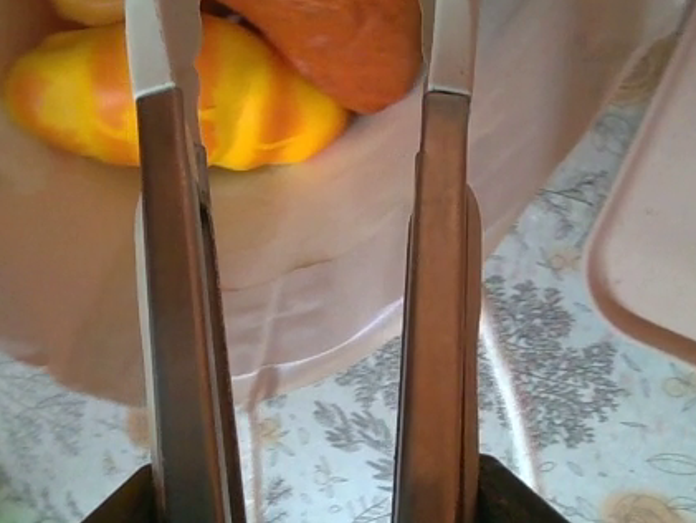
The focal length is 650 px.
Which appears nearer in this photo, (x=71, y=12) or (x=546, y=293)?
(x=71, y=12)

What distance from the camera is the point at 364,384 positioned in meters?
0.339

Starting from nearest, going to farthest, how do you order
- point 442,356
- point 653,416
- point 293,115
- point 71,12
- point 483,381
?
point 442,356 → point 71,12 → point 293,115 → point 653,416 → point 483,381

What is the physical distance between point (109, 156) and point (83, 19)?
0.151 ft

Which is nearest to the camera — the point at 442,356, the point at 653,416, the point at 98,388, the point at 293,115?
the point at 442,356

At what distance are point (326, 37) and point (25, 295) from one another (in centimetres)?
12.7

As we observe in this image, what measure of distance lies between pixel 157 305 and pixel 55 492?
16.63 inches

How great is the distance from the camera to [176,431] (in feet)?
0.250

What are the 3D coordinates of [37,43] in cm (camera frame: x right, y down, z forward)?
(-10.8, -7.5, 21.7)

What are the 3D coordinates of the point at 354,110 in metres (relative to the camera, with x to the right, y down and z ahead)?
(0.002, -0.058, 0.250)

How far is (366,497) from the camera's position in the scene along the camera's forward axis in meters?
0.336

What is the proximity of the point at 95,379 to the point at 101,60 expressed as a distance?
0.101 metres

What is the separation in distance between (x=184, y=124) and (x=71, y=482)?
412mm

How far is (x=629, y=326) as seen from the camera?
28.6 centimetres

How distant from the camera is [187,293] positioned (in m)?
0.080

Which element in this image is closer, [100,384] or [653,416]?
[100,384]

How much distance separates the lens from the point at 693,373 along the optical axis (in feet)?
0.909

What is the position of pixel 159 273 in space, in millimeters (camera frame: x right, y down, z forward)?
(-24, 2, 81)

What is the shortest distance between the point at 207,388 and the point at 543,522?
41 mm

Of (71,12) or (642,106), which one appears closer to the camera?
(71,12)

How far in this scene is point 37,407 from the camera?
0.441 m

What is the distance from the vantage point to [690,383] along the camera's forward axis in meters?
0.279

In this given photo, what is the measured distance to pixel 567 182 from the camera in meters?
0.303
